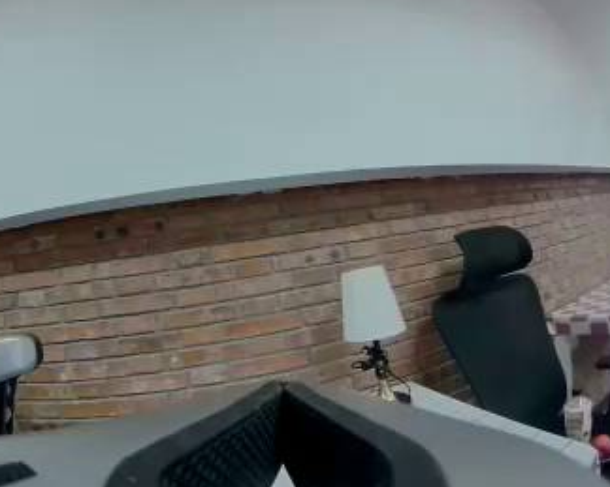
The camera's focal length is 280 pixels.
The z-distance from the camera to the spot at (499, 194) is 1.154 m.
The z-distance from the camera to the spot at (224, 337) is 0.784 m.
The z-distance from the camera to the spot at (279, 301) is 0.844 m.
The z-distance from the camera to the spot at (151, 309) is 0.753 m.
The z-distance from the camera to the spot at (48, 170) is 0.624 m.
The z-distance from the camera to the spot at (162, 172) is 0.705 m.
